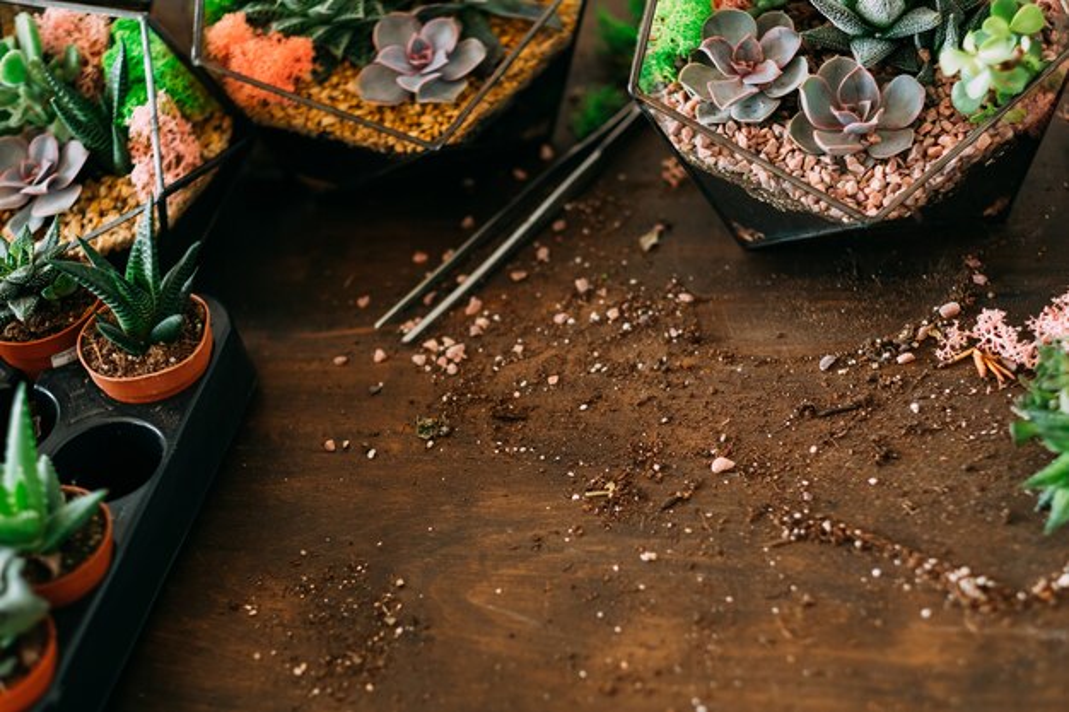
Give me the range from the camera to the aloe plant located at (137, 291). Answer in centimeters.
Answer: Maybe 74.8 centimeters.
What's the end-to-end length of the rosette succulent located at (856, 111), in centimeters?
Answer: My estimate is 5.5 centimeters.
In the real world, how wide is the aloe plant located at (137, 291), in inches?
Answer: 2.3 inches or so.
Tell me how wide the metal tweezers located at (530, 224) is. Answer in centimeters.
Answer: Roughly 1.9 centimeters.
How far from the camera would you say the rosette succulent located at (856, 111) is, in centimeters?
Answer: About 75.6 centimeters from the camera.
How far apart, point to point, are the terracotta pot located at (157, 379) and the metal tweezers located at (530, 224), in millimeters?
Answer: The distance is about 207 millimeters.
